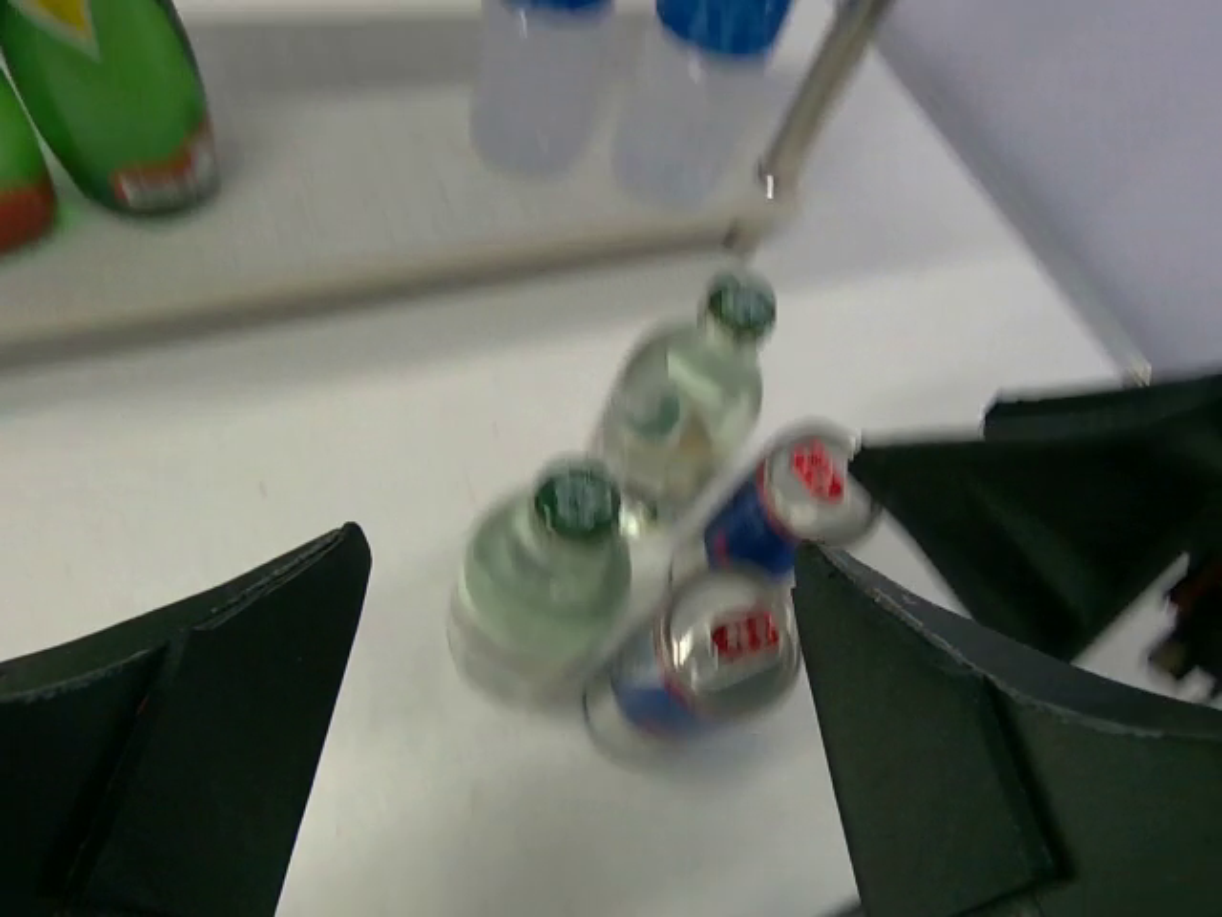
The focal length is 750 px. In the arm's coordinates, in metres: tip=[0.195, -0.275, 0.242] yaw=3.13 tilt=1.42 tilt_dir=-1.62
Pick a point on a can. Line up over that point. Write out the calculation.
Can: at (709, 654)
Where the gripper would land: (461, 748)
Offset right in the picture ~ 0.068 m
Offset up in the picture ~ 0.013 m
Picture right, in the arm's axes = (cos(yaw), sin(yaw)) = (cos(3.13), sin(3.13)) = (-1.000, 0.012)
Picture up, in the arm's axes = (-sin(yaw), cos(yaw)) = (-0.012, -1.000)
Move = offset right * picture right + offset up * picture up = 0.068 * (-1.000, 0.012) + 0.013 * (-0.012, -1.000) = (-0.068, -0.012) m
Target = tip + move = (0.195, -0.275) + (-0.068, -0.012) = (0.127, -0.287) m
Length of the move = sqrt((-0.068)**2 + (-0.012)**2) = 0.069 m
Lined up before moving (within 0.02 m)? 0.069 >= 0.02, so no
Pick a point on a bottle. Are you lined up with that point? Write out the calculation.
Bottle: at (550, 581)
Where the gripper would land: (461, 748)
Offset right in the picture ~ 0.013 m
Offset up in the picture ~ 0.033 m
Picture right, in the arm's axes = (cos(yaw), sin(yaw)) = (cos(3.13), sin(3.13)) = (-1.000, 0.012)
Picture up, in the arm's axes = (-sin(yaw), cos(yaw)) = (-0.012, -1.000)
Move = offset right * picture right + offset up * picture up = 0.013 * (-1.000, 0.012) + 0.033 * (-0.012, -1.000) = (-0.013, -0.033) m
Target = tip + move = (0.195, -0.275) + (-0.013, -0.033) = (0.182, -0.308) m
Length of the move = sqrt((-0.013)**2 + (-0.033)**2) = 0.035 m
Lined up (within 0.02 m)? 0.035 >= 0.02, so no
